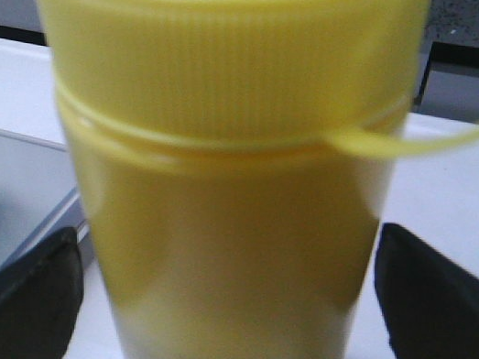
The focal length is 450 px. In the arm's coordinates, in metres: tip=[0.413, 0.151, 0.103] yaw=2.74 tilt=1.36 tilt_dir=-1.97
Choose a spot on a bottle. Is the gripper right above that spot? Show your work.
Bottle: pixel (231, 157)
Spot straight below the gripper: (240, 259)
Gap right in the picture ≈ -0.001 m
Gap up in the picture ≈ -0.023 m (measured in the arm's xy plane; from this camera angle, the point appears above the landing spot)
Picture right, in the arm's axes = (cos(yaw), sin(yaw)) = (cos(2.74), sin(2.74)) = (-0.920, 0.391)
Picture up, in the arm's axes = (-sin(yaw), cos(yaw)) = (-0.391, -0.920)
Move = gap right × picture right + gap up × picture up = -0.001 × (-0.920, 0.391) + (-0.023) × (-0.391, -0.920) = (0.010, 0.021) m
Target = tip + move = (0.413, 0.151) + (0.010, 0.021) = (0.423, 0.172) m
Length of the move = √(0.010² + 0.021²) = 0.023 m
Lined up (within 0.02 m)? 0.023 ≥ 0.02, so no
